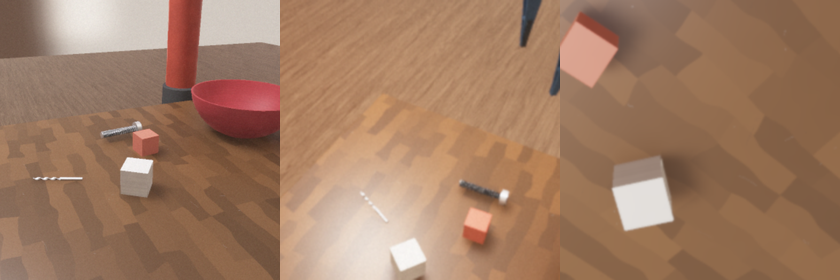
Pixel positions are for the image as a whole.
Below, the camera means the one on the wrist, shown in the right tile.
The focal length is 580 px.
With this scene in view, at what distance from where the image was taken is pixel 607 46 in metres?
0.353

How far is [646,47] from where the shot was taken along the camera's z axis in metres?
0.386

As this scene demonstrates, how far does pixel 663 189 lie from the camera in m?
0.392

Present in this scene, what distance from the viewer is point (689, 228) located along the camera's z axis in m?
0.448

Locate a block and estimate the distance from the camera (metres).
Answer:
(585, 49), 0.352 metres

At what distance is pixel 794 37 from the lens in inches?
15.53

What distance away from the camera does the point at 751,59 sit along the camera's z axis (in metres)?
0.397
